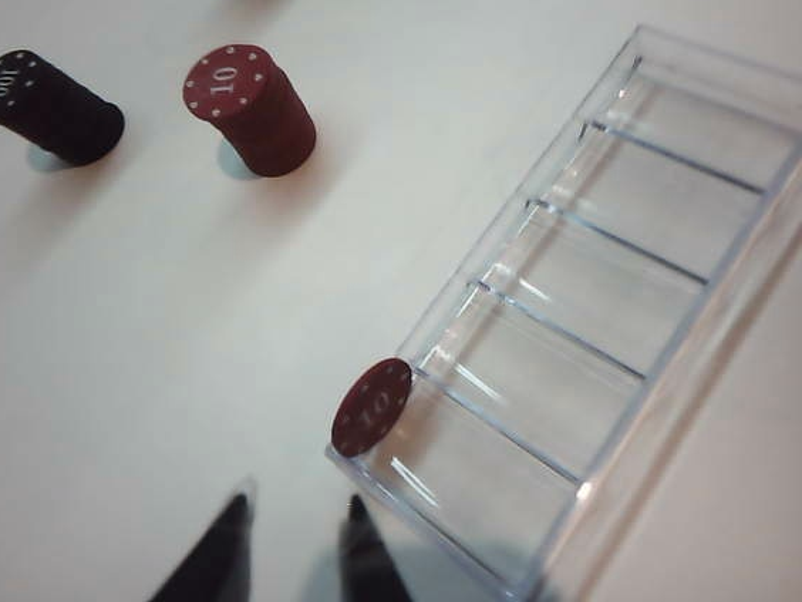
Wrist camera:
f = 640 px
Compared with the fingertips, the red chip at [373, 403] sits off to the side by 0.5 in to the right.
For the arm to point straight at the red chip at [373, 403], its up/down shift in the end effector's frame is 2.7 in down.
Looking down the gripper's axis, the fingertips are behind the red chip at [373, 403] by 4.1 in.
